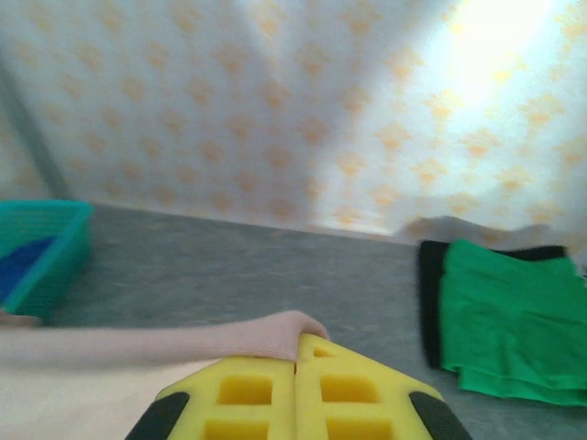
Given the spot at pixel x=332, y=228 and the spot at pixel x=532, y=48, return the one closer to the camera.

The spot at pixel x=532, y=48

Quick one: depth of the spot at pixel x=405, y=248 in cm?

71.1 cm

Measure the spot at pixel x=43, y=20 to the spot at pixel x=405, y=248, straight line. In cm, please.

79.3 cm

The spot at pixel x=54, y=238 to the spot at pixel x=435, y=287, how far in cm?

73.9 cm

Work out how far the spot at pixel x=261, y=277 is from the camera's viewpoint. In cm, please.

66.2 cm

